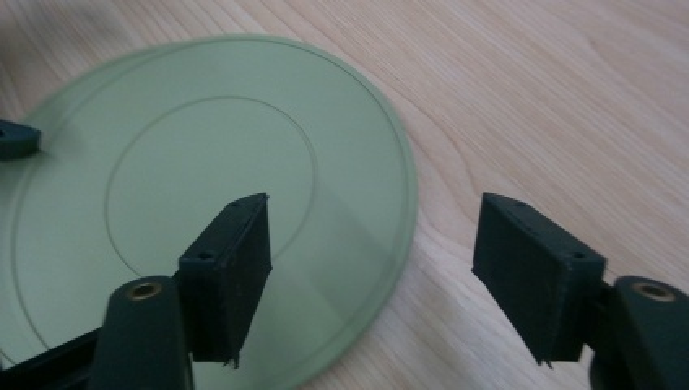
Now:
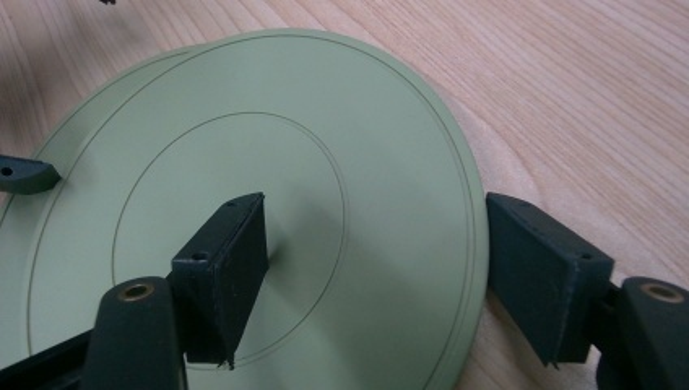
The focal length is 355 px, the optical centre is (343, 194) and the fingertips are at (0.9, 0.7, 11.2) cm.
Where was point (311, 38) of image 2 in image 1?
[295, 44]
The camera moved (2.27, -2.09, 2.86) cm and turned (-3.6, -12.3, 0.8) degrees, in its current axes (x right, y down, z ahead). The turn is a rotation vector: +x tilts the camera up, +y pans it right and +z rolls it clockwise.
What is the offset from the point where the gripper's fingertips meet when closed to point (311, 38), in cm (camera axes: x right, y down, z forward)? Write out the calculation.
Same point in image 1: (295, 44)
Lens distortion: small
Without the rotation = (295, 44) rotated by (3.6, 12.3, -0.8) degrees = (369, 18)
Shift in x = 369 - 311 = 58 px
Pixels from centre = 369 - 343 = 26 px
Depth = (focal length * move right - pixels from centre * move ahead) / shift = (355 * 2.27 - 26 * 2.86) / 58 = (805.85 - 74.36) / 58 = 731.49 / 58 = 12.6 cm
Right of the camera = (x - centre x) * depth / focal length = (311 - 343) * 12.6 / 355 = -1.1 cm
Down from the camera = (y - centre y) * depth / focal length = (38 - 194) * 12.6 / 355 = -5.5 cm
From the fingertips = (right, down, depth) - fingertips = (-1.1, -5.5, 12.6) - (0.9, 0.7, 11.2) = (-2.0, -6.2, 1.4) cm
If I closed now, would that point be between the fingertips? no
